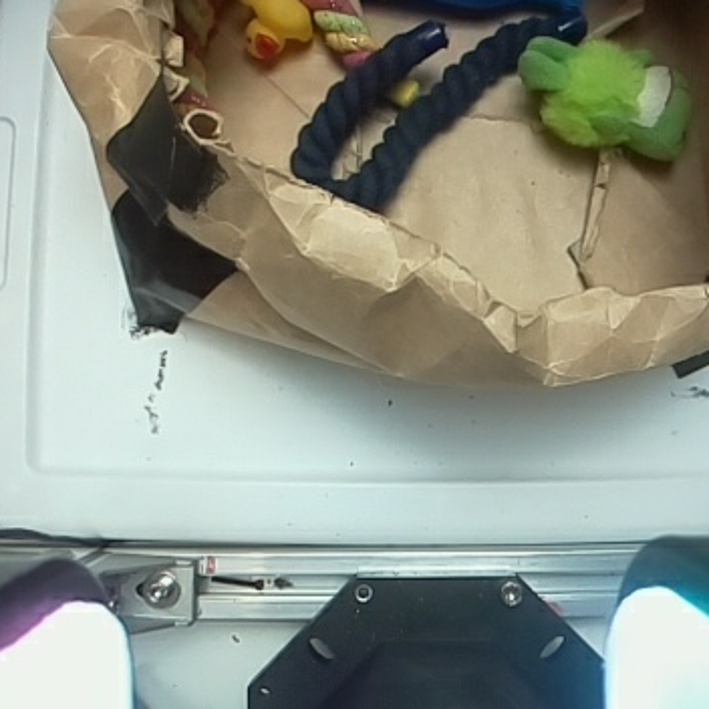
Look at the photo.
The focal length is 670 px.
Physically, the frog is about 7.1 centimeters in length.
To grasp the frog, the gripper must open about 4.7 centimeters.
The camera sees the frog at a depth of 27.4 centimeters.
